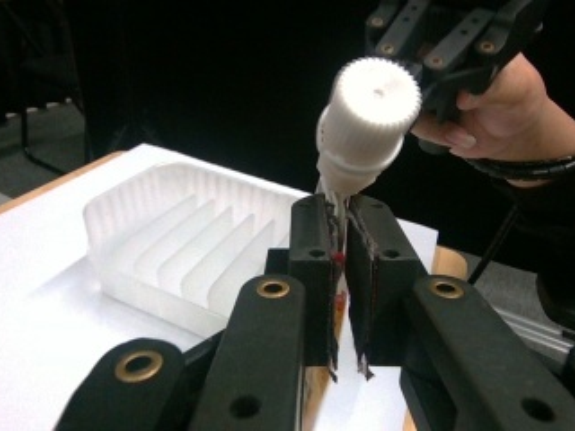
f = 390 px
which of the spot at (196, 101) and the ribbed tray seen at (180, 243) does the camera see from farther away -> I think the spot at (196, 101).
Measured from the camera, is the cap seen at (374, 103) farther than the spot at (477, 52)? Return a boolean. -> False
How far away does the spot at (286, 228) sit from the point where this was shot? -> Maybe 41.4 centimetres.
